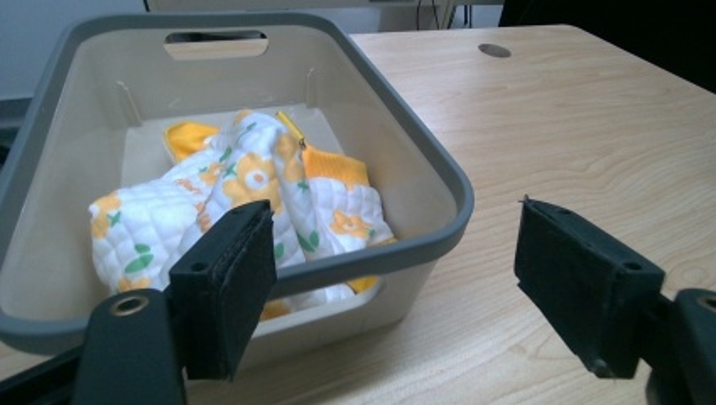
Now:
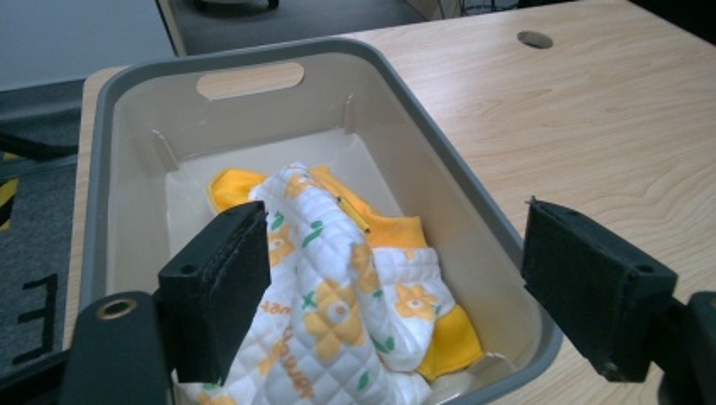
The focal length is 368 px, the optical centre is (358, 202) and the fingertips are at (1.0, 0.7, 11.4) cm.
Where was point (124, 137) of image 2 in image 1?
[87, 85]
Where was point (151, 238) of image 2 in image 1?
[102, 180]
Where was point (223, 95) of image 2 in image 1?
[190, 57]
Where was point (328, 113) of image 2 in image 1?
[290, 85]
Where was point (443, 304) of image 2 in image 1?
[378, 232]
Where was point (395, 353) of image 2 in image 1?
[320, 251]
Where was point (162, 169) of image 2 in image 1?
[125, 123]
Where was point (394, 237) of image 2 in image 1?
[336, 171]
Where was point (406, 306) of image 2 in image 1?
[341, 227]
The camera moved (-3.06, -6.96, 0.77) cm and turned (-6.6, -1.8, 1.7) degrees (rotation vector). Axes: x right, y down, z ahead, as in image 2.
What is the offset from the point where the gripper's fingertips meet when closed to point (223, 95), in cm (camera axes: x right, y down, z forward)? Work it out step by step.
In image 1: (190, 57)
Lens distortion: small
With the camera's turn undone = (190, 57) rotated by (6.6, 1.8, -1.7) degrees = (190, 13)
Shift in y = 13 - 95 = -82 px
Pixels from centre = 13 - 202 = -189 px
Depth = (focal length · move down - pixels from centre · move ahead) / shift = (368 · (-6.96) - (-189) · 0.77) / (-82) = (-2561.28 - (-145.53)) / (-82) = -2415.75 / (-82) = 29.5 cm
Right of the camera ≈ -10.8 cm
Down from the camera ≈ -8.7 cm
Offset = (right, down, depth) - fingertips = (-10.8, -8.7, 29.5) - (1.0, 0.7, 11.4) = (-11.8, -9.4, 18.1) cm
Would the fingertips close on that exact spot? no
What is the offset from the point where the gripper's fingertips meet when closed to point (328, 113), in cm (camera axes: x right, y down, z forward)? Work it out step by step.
In image 1: (290, 85)
Lens distortion: small
With the camera's turn undone = (290, 85) rotated by (6.6, 1.8, -1.7) degrees = (295, 39)
Shift in y = 39 - 113 = -74 px
Pixels from centre = 39 - 202 = -163 px
Depth = (focal length · move down - pixels from centre · move ahead) / shift = (368 · (-6.96) - (-163) · 0.77) / (-74) = (-2561.28 - (-125.51)) / (-74) = -2435.77 / (-74) = 32.9 cm
Right of the camera = (x - centre x) · depth / focal length = (328 - 358) · 32.9 / 368 = -2.7 cm
Down from the camera = (y - centre y) · depth / focal length = (113 - 202) · 32.9 / 368 = -8.0 cm
Offset = (right, down, depth) - fingertips = (-2.7, -8.0, 32.9) - (1.0, 0.7, 11.4) = (-3.7, -8.7, 21.5) cm
Would the fingertips close on that exact spot? no
